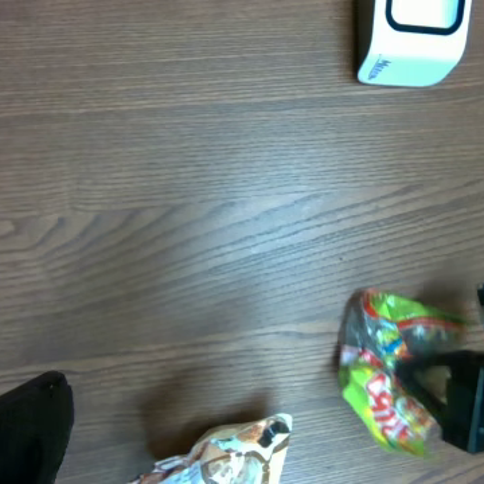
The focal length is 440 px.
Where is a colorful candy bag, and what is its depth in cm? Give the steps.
Location: (397, 330)
Edge pixels: (370, 431), (411, 302)
Span in the image = √((411 − 370)² + (431 − 302)²) = 135 px
Real span ≈ 12.5 cm
Depth = focal length × real span ÷ span in the image = 440 × 12.5 ÷ 135 = 40.7 cm
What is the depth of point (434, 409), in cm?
36.2
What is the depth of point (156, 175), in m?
0.39
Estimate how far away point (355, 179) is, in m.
0.43
